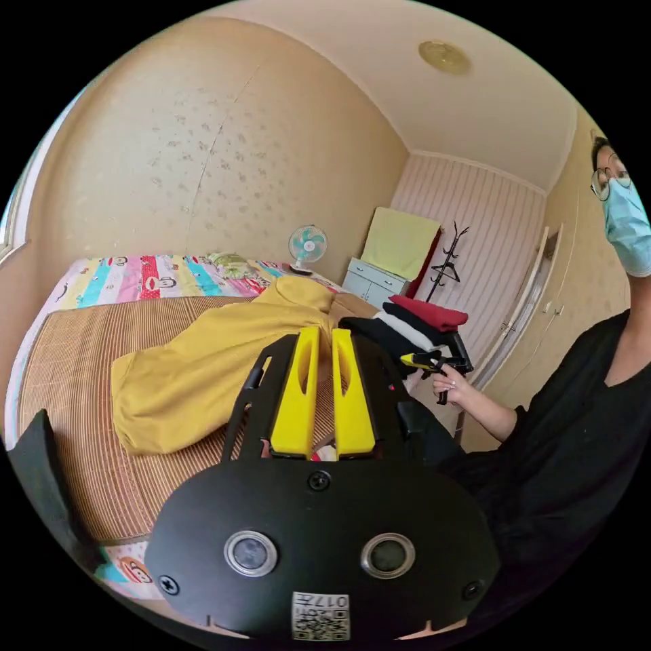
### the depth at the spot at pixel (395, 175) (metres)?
2.38 m from the camera.

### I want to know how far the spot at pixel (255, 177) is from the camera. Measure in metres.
Around 1.29 m.

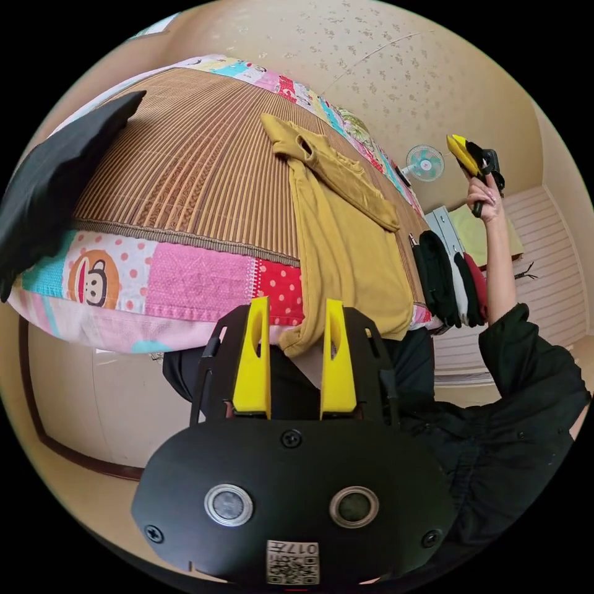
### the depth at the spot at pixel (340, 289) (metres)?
0.29 m from the camera.

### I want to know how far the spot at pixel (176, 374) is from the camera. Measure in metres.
Around 0.21 m.

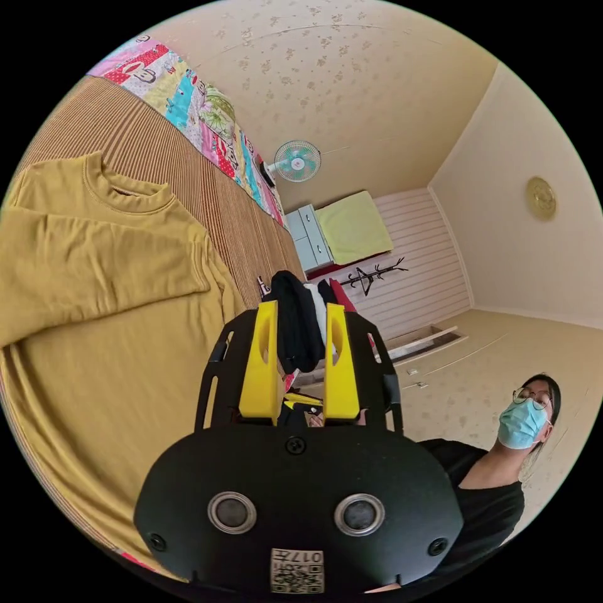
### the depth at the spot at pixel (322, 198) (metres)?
2.27 m from the camera.

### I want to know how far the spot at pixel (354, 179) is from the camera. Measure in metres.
Around 2.00 m.

